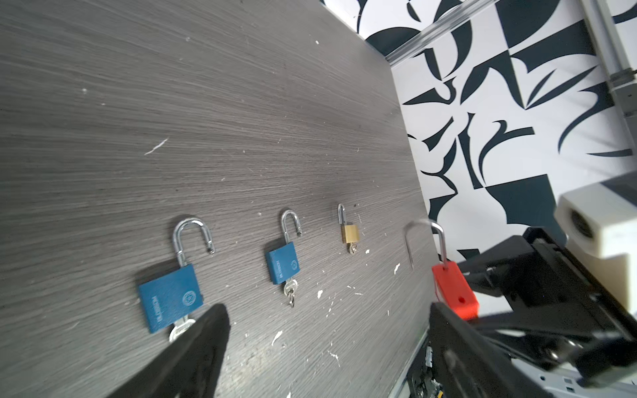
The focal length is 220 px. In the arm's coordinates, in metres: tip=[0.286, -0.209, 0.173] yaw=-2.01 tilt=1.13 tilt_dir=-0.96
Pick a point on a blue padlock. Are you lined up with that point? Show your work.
Blue padlock: pixel (170, 299)
Spot straight below the gripper: (189, 311)
Error right in the picture: about -0.020 m
Error up in the picture: about 0.008 m
Picture right, in the arm's axes = (cos(yaw), sin(yaw)) = (cos(-2.01), sin(-2.01)) = (-0.425, -0.905)
Picture up, in the arm's axes = (-sin(yaw), cos(yaw)) = (0.905, -0.425)
Move = error right * picture right + error up * picture up = -0.020 * (-0.425, -0.905) + 0.008 * (0.905, -0.425) = (0.016, 0.015) m
New position = tip + move = (0.286, -0.209) + (0.016, 0.015) = (0.302, -0.194) m
Distance to move = sqrt(0.016^2 + 0.015^2) = 0.022 m
Lined up (within 0.02 m)? 0.022 >= 0.02, so no
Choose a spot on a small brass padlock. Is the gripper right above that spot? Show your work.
Small brass padlock: pixel (350, 233)
Spot straight below the gripper: (189, 311)
Error right in the picture: about 0.216 m
Error up in the picture: about 0.103 m
Picture right, in the arm's axes = (cos(yaw), sin(yaw)) = (cos(-2.01), sin(-2.01)) = (-0.425, -0.905)
Picture up, in the arm's axes = (-sin(yaw), cos(yaw)) = (0.905, -0.425)
Move = error right * picture right + error up * picture up = 0.216 * (-0.425, -0.905) + 0.103 * (0.905, -0.425) = (0.001, -0.239) m
New position = tip + move = (0.286, -0.209) + (0.001, -0.239) = (0.287, -0.448) m
Distance to move = sqrt(0.001^2 + (-0.239)^2) = 0.239 m
Lined up (within 0.02 m)? 0.239 >= 0.02, so no
